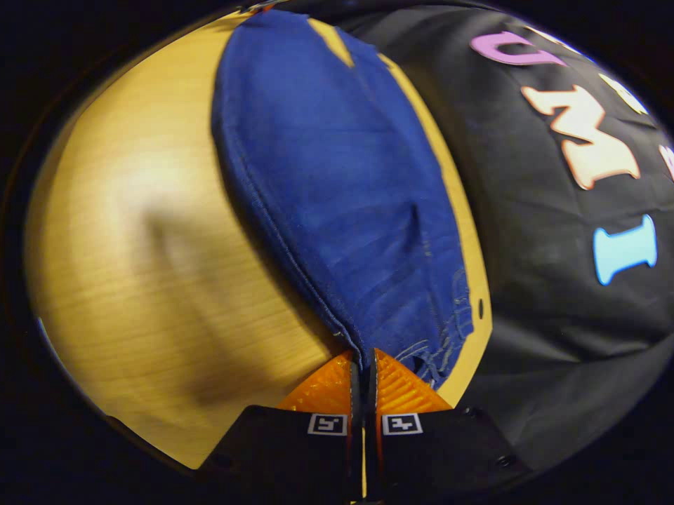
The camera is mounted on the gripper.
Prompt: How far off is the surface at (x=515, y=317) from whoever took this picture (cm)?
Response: 53.7 centimeters

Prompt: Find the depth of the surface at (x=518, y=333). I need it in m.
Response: 0.535 meters

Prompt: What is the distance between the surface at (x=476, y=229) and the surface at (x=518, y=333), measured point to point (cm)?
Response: 45.3 centimeters

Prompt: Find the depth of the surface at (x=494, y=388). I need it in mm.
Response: 490 millimeters

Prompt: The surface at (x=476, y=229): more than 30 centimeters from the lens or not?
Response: yes

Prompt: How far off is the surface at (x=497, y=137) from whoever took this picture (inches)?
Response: 16.5 inches

